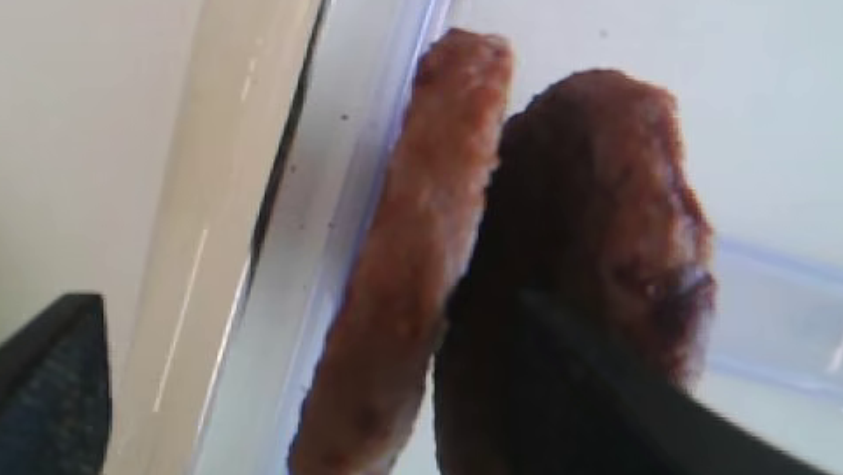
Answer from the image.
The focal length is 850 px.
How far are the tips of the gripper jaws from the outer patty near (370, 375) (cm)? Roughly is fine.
1
